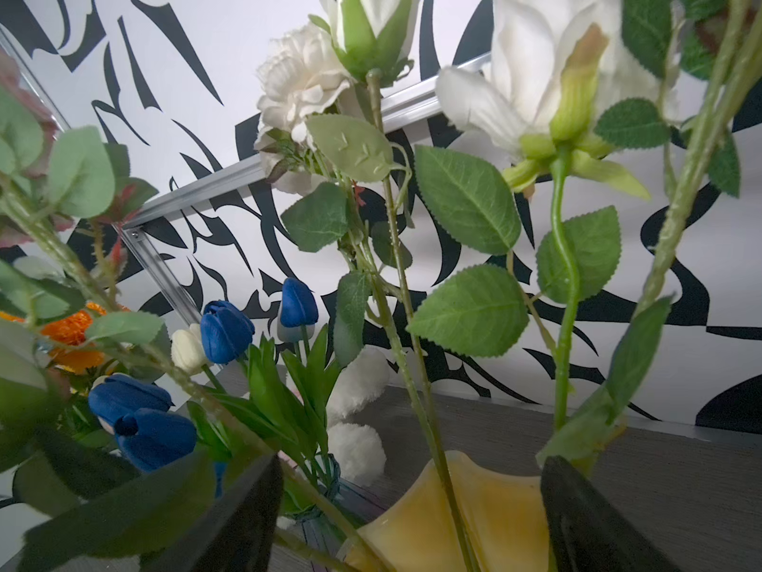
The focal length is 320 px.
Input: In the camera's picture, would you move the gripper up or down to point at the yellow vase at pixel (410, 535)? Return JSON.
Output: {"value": "down"}
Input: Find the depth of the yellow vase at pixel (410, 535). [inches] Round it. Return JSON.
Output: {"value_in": 7}
